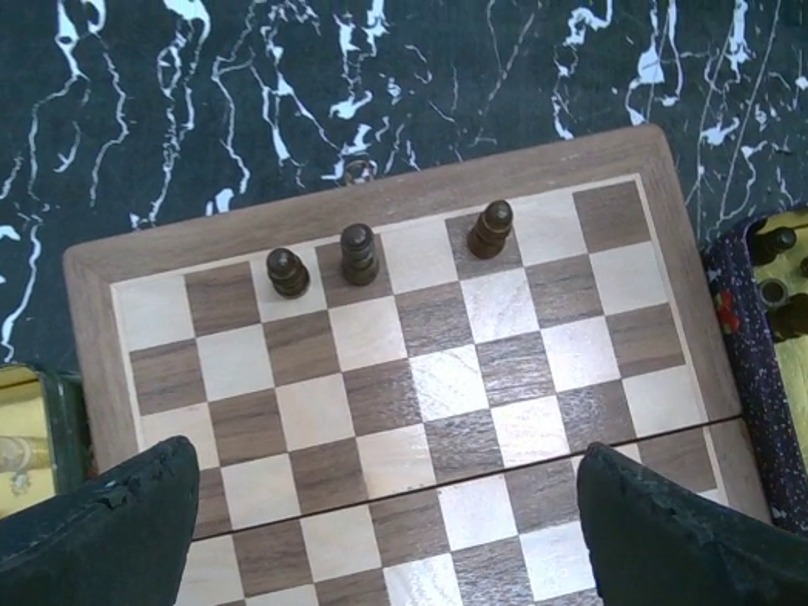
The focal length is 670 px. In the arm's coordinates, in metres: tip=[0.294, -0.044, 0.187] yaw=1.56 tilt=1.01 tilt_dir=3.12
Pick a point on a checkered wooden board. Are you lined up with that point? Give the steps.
Checkered wooden board: pixel (352, 393)
Where the gripper would land, going straight down: (383, 459)
Offset right in the image ≈ -0.014 m
Offset up in the image ≈ 0.029 m
Image right, in the arm's axes = (cos(yaw), sin(yaw)) = (cos(1.56), sin(1.56)) = (0.011, 1.000)
Image up, in the arm's axes = (-sin(yaw), cos(yaw)) = (-1.000, 0.011)
Move = offset right × image right + offset up × image up = -0.014 × (0.011, 1.000) + 0.029 × (-1.000, 0.011) = (-0.029, -0.014) m
New position = tip + move = (0.294, -0.044) + (-0.029, -0.014) = (0.265, -0.058) m
Length of the move = √((-0.029)² + (-0.014)²) = 0.032 m
Lined up (within 0.02 m)? 0.032 ≥ 0.02, so no
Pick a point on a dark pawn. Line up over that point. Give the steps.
Dark pawn: pixel (492, 227)
Where the gripper would land, going straight down: (383, 459)
Offset right in the image ≈ 0.044 m
Offset up in the image ≈ 0.094 m
Image right, in the arm's axes = (cos(yaw), sin(yaw)) = (cos(1.56), sin(1.56)) = (0.011, 1.000)
Image up, in the arm's axes = (-sin(yaw), cos(yaw)) = (-1.000, 0.011)
Move = offset right × image right + offset up × image up = 0.044 × (0.011, 1.000) + 0.094 × (-1.000, 0.011) = (-0.094, 0.045) m
New position = tip + move = (0.294, -0.044) + (-0.094, 0.045) = (0.200, 0.001) m
Length of the move = √((-0.094)² + 0.045²) = 0.104 m
Already lined up (within 0.02 m)? 0.104 ≥ 0.02, so no
